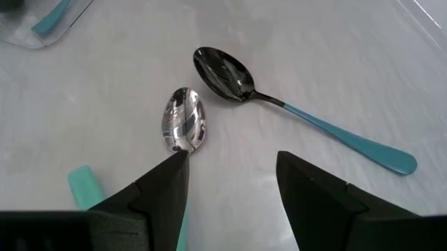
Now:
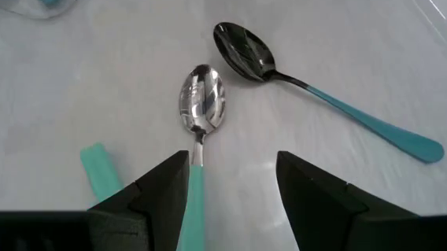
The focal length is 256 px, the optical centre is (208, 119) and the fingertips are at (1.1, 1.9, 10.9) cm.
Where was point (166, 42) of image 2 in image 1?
[151, 67]
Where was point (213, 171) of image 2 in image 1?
[195, 190]
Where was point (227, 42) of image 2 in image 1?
[204, 65]
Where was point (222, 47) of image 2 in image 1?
[201, 70]
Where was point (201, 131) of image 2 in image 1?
[182, 150]
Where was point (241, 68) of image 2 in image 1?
[220, 90]
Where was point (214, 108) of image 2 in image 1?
[194, 130]
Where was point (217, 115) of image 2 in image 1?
[197, 136]
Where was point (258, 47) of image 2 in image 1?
[235, 68]
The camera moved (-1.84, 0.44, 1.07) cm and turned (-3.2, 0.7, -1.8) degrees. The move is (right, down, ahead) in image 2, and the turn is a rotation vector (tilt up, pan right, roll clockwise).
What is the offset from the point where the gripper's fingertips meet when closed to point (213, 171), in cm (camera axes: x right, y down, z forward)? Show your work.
Same point in image 1: (195, 190)
Lens distortion: small
Without the rotation = (195, 190) rotated by (3.2, -0.7, 1.8) degrees = (190, 174)
Shift in x = 190 − 213 = -23 px
Pixels from centre = 190 − 208 = -18 px
Depth = (focal length × move right − pixels from centre × move ahead) / shift = (256 × (-1.84) − (-18) × 1.07) / (-23) = (-471.04 − (-19.26)) / (-23) = -451.78 / (-23) = 19.6 cm
Right of the camera = (x − centre x) × depth / focal length = (213 − 208) × 19.6 / 256 = 0.4 cm
Down from the camera = (y − centre y) × depth / focal length = (171 − 119) × 19.6 / 256 = 4.0 cm
From the fingertips = (right, down, depth) − fingertips = (0.4, 4.0, 19.6) − (1.1, 1.9, 10.9) = (-0.7, 2.1, 8.7) cm
Would the fingertips close on that exact spot? no
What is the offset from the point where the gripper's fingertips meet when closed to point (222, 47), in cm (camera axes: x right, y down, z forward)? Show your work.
Same point in image 1: (201, 70)
Lens distortion: small
Without the rotation = (201, 70) rotated by (3.2, -0.7, 1.8) degrees = (200, 55)
Shift in x = 200 − 222 = -22 px
Pixels from centre = 200 − 208 = -8 px
Depth = (focal length × move right − pixels from centre × move ahead) / shift = (256 × (-1.84) − (-8) × 1.07) / (-22) = (-471.04 − (-8.56)) / (-22) = -462.48 / (-22) = 21.0 cm
Right of the camera = (x − centre x) × depth / focal length = (222 − 208) × 21.0 / 256 = 1.1 cm
Down from the camera = (y − centre y) × depth / focal length = (47 − 119) × 21.0 / 256 = -5.9 cm
From the fingertips = (right, down, depth) − fingertips = (1.1, -5.9, 21.0) − (1.1, 1.9, 10.9) = (0.0, -7.8, 10.1) cm
Would the fingertips close on that exact spot? no
